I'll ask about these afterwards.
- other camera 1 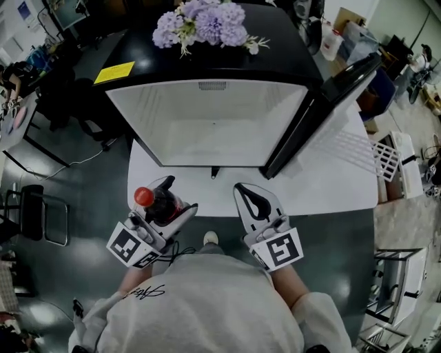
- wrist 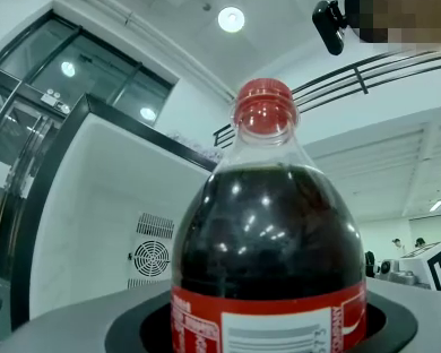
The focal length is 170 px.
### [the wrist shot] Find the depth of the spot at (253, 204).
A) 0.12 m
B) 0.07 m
B

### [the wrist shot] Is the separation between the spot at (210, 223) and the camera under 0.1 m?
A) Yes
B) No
A

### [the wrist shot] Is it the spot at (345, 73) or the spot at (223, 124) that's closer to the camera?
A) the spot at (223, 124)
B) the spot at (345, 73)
B

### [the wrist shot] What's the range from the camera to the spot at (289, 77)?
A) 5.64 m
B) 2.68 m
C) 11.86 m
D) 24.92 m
B

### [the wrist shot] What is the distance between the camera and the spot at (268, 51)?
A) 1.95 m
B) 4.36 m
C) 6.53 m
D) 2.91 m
D

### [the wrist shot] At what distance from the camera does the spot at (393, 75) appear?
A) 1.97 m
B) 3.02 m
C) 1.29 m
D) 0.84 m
C

